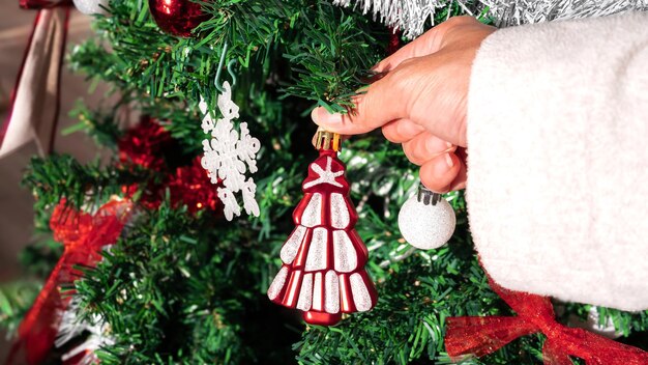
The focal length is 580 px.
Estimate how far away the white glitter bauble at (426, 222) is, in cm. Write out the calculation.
Endpoints: (421, 186), (421, 249)
True span ≈ 4.9 cm
Span in pixels = 249 - 186 = 63 px
Distance from the camera = focal length * true span / span in pixels = 580 * 4.9 / 63 = 45.1 cm
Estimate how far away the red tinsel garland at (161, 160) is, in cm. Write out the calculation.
Endpoints: (142, 116), (194, 212)
True span ≈ 13.3 cm
Span in pixels = sqrt((194 - 142)^2 + (212 - 116)^2) = 109 px
Distance from the camera = focal length * true span / span in pixels = 580 * 13.3 / 109 = 70.8 cm
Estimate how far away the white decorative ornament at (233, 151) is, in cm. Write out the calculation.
Endpoints: (224, 81), (230, 220)
True span ≈ 10.5 cm
Span in pixels = sqrt((230 - 224)^2 + (220 - 81)^2) = 139 px
Distance from the camera = focal length * true span / span in pixels = 580 * 10.5 / 139 = 43.8 cm
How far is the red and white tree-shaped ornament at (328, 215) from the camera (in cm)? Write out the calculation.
Endpoints: (338, 135), (287, 308)
True span ≈ 13.3 cm
Span in pixels = sqrt((338 - 287)^2 + (308 - 135)^2) = 180 px
Distance from the camera = focal length * true span / span in pixels = 580 * 13.3 / 180 = 42.9 cm
